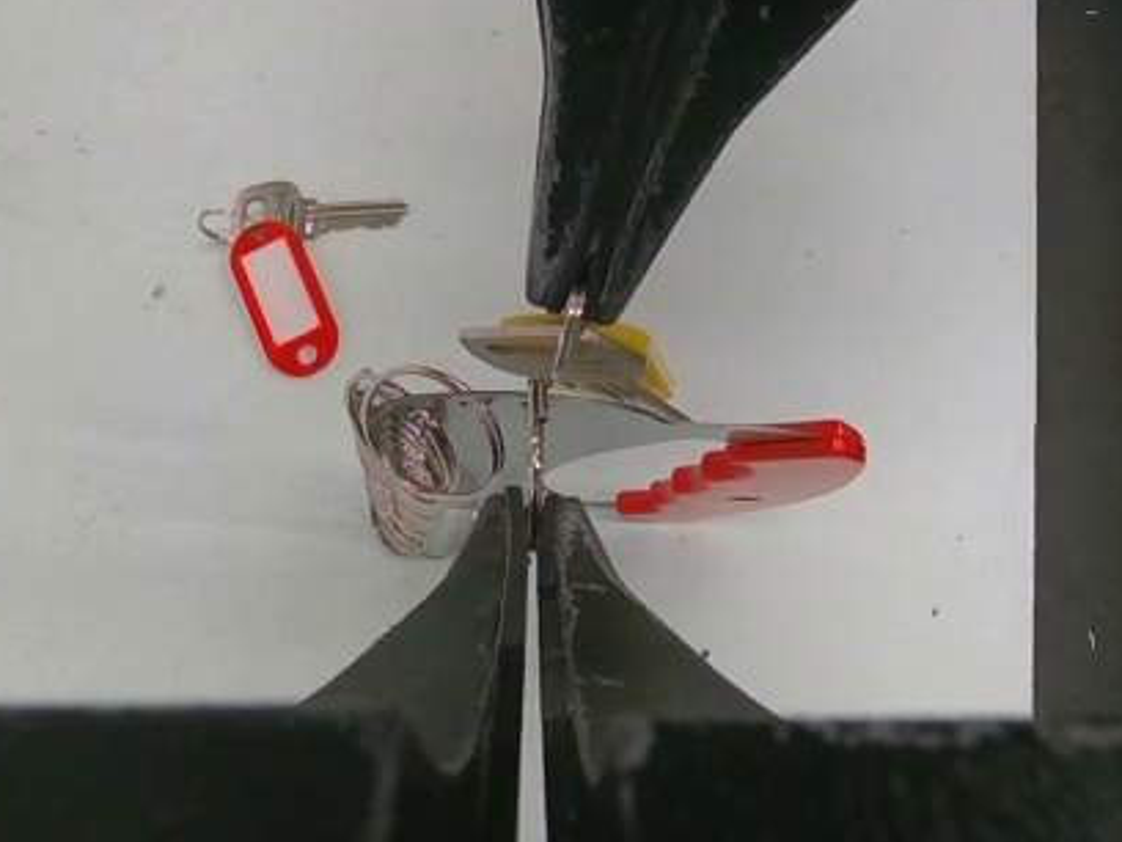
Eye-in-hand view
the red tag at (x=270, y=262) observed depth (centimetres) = 31.2
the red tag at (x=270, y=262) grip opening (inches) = 0.9
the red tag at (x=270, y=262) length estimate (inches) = 1.9
